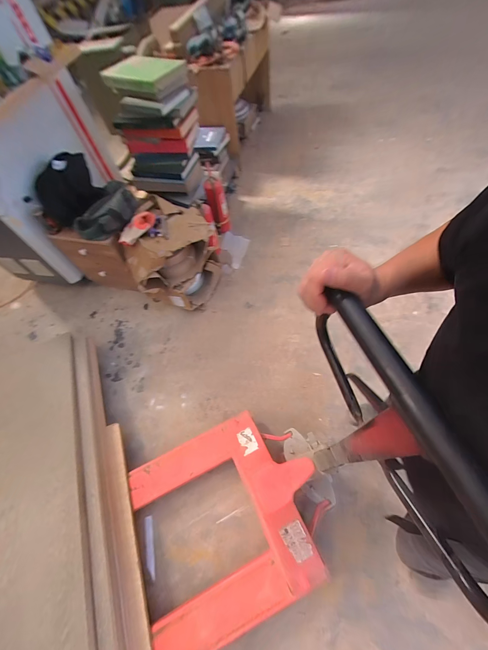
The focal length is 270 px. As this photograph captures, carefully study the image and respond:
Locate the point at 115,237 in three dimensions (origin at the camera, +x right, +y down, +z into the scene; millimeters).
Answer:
(-662, -448, 1365)

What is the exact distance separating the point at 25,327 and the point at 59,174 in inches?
40.31

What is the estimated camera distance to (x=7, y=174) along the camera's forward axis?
1148mm

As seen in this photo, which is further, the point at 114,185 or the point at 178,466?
the point at 114,185

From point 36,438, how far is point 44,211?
1101 millimetres

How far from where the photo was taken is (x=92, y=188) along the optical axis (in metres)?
1.364

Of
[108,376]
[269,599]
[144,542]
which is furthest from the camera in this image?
[108,376]

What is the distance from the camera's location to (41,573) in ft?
3.144

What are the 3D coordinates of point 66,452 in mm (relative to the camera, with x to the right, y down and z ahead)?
(-793, 569, 1186)

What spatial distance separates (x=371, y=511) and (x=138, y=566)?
0.979 metres

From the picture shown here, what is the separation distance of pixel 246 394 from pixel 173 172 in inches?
55.17

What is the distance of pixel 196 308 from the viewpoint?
1.701 metres

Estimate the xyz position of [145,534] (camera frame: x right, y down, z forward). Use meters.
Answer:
(-0.445, 0.947, 1.195)

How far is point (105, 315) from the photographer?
68.50 inches

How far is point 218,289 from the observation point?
1757 mm

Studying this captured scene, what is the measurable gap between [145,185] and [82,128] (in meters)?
0.412

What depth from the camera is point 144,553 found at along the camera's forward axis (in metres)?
1.152

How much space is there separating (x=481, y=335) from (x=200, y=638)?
1.339 metres

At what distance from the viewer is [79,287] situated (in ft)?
5.905

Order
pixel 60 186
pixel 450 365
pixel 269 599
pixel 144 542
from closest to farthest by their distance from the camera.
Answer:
1. pixel 450 365
2. pixel 269 599
3. pixel 144 542
4. pixel 60 186

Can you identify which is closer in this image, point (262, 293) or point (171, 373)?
point (171, 373)

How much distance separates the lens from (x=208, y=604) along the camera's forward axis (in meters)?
0.970

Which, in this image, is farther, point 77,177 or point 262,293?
point 262,293
